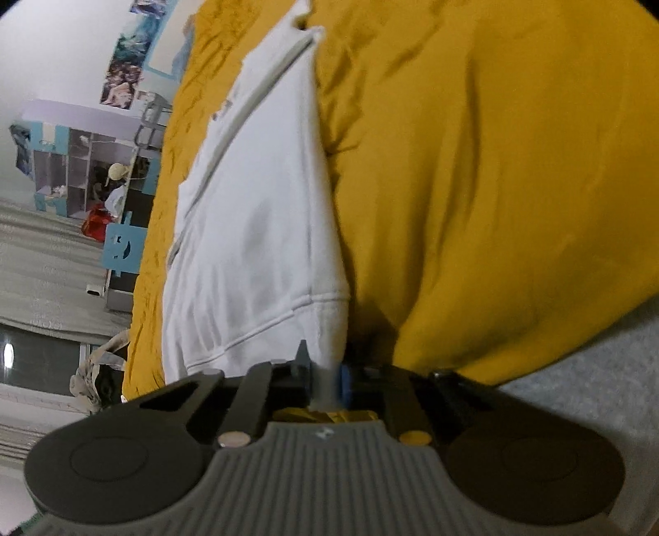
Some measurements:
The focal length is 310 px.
Question: What's the camera depth reading for the spot at (148, 105)? (in metres) Number only.
Answer: 1.81

Question: quick check: the spot at (80, 334) or the spot at (412, 48) closer to cam?
Answer: spot at (412, 48)

Question: Say the depth of the spot at (130, 214). (in metres) Number only.
Answer: 2.29

